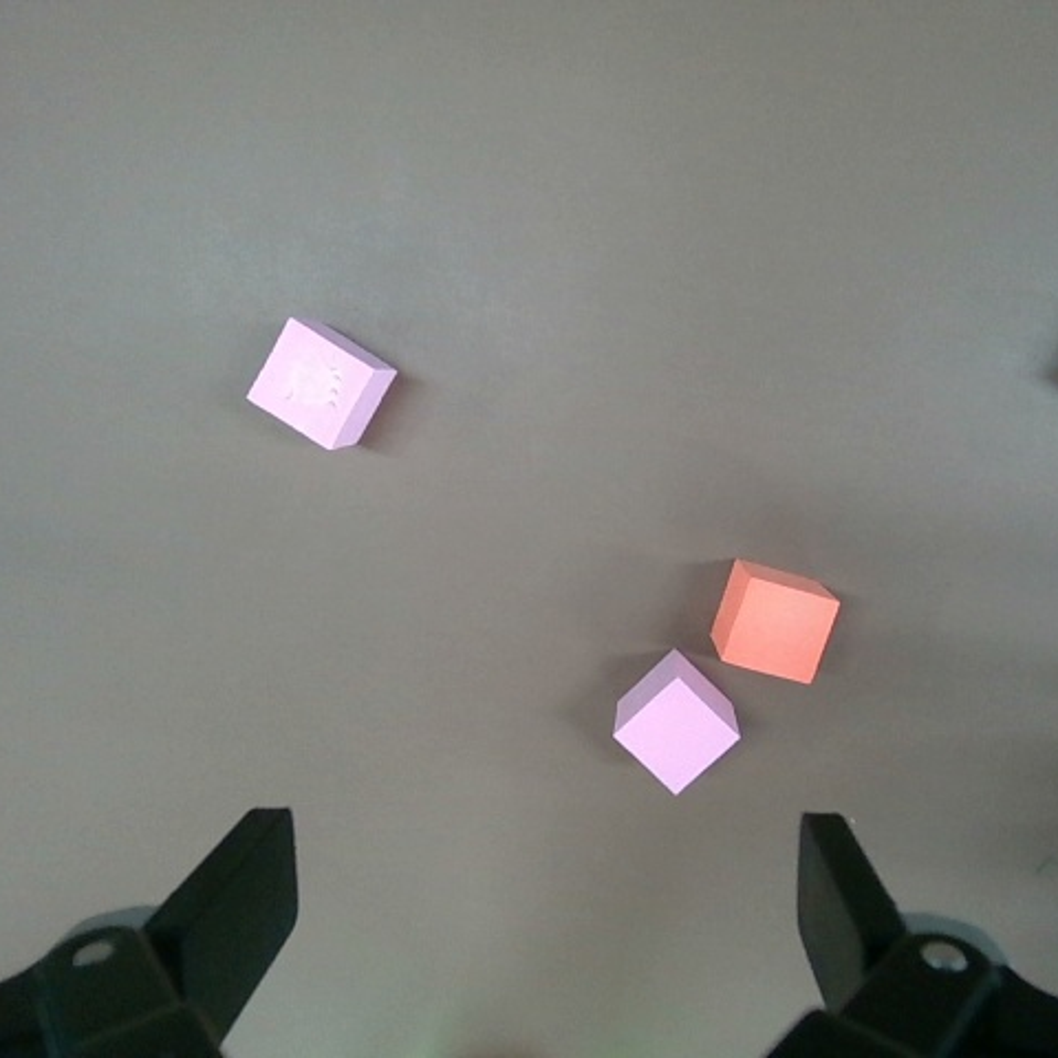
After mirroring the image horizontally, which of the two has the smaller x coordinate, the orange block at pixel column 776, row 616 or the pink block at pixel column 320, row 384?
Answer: the orange block
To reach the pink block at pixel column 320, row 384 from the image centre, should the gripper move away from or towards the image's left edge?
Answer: towards
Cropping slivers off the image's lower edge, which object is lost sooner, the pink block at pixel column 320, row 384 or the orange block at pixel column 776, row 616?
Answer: the orange block
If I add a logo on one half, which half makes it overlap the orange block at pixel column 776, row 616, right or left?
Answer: right
